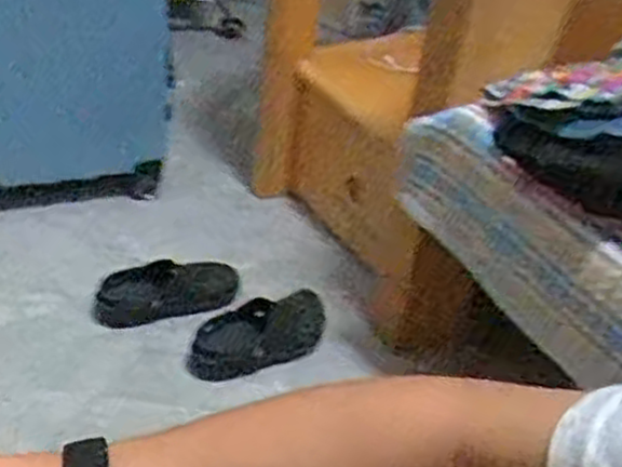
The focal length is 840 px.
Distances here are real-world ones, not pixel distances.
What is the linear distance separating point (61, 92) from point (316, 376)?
75.1 centimetres

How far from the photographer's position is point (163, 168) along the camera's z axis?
1628 millimetres

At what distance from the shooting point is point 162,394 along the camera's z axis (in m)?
1.216

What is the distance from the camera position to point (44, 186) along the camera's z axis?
165.2 cm

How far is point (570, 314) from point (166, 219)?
0.781m

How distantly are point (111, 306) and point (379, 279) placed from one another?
474 millimetres

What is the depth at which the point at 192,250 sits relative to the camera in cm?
152.0

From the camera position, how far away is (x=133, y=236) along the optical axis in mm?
1489

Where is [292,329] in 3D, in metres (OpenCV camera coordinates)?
(-0.030, 0.148, 1.304)

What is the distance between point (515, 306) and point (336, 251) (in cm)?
55.0

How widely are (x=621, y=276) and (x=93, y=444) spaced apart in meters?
0.679

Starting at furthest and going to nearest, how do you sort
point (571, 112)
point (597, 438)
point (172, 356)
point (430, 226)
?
1. point (172, 356)
2. point (430, 226)
3. point (571, 112)
4. point (597, 438)

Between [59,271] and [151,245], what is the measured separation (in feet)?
0.595

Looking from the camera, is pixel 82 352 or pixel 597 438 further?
pixel 82 352

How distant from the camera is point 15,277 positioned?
1359 millimetres

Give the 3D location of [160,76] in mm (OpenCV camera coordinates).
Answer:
(-292, -305, 1616)

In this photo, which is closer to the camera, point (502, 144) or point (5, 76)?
point (502, 144)

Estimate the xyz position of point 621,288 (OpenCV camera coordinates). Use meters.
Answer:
(0.315, 0.059, 0.931)

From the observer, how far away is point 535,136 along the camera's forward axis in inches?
40.06

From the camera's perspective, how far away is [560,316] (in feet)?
3.197

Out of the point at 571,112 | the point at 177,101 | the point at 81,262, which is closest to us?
the point at 571,112

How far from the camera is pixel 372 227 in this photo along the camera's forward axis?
1621mm

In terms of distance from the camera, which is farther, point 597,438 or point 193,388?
point 193,388
